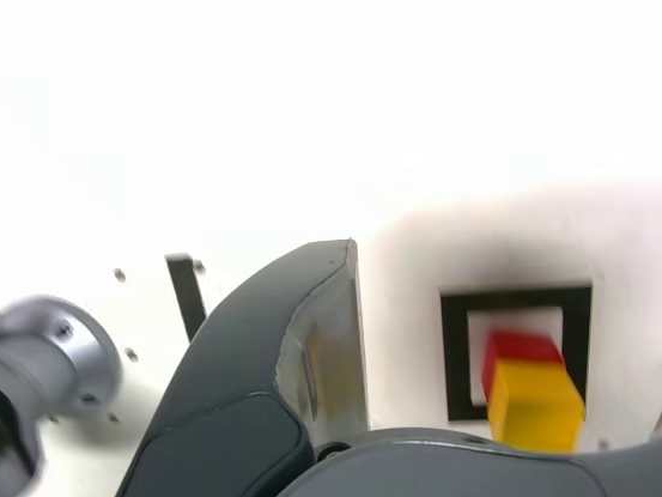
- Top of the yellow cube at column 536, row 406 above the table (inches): 3.2
